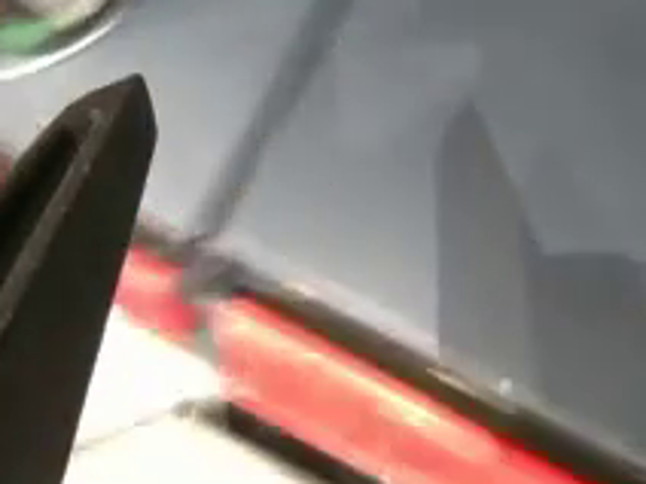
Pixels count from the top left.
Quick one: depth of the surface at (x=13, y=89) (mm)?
Approximately 274 mm
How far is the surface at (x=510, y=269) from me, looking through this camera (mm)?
Approximately 240 mm
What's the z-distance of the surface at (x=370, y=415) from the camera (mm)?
Approximately 253 mm
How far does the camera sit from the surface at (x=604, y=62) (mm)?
Approximately 245 mm
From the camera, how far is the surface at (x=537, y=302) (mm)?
Approximately 237 mm
